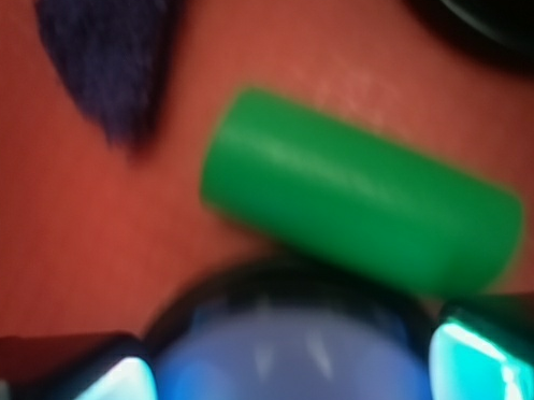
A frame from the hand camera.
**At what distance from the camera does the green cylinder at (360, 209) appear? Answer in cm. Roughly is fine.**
Looks like 7 cm.

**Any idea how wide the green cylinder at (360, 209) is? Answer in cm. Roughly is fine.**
Just about 3 cm.

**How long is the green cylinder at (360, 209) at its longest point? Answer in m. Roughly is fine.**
around 0.06 m

